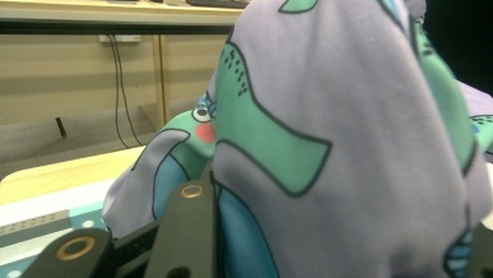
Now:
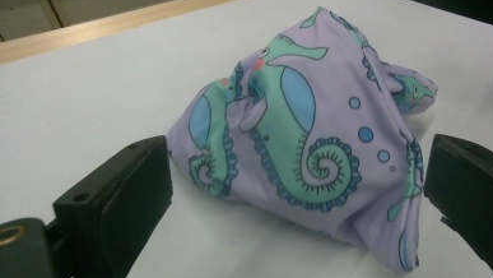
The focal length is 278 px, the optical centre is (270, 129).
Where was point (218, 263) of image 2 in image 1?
out of view
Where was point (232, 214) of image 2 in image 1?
out of view
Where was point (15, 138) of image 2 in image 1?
hidden
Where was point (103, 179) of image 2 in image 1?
on the gripper
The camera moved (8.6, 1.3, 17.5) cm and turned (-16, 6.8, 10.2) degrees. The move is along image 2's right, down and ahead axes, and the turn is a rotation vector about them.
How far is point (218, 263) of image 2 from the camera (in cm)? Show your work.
In image 1: out of view, so can't triangulate
Depth ≈ 15.2 cm
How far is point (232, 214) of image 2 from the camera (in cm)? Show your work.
In image 1: out of view, so can't triangulate
Depth ≈ 17.2 cm
